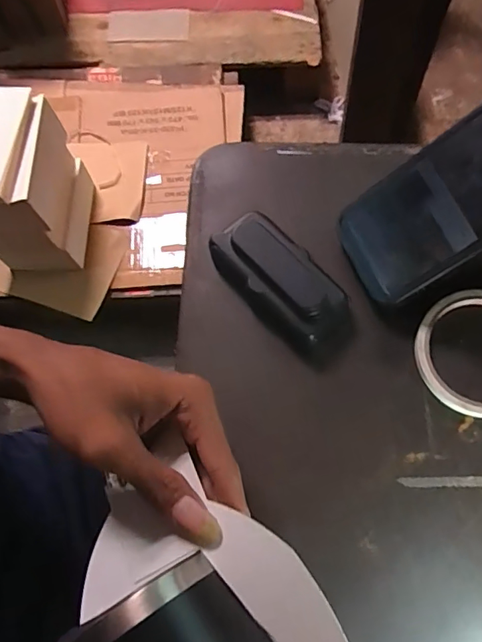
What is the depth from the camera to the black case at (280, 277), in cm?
34.0
